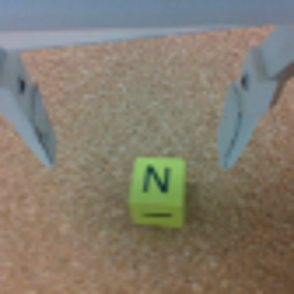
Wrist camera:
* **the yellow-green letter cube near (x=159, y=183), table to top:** 34 mm.
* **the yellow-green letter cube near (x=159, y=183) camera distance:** 241 mm.
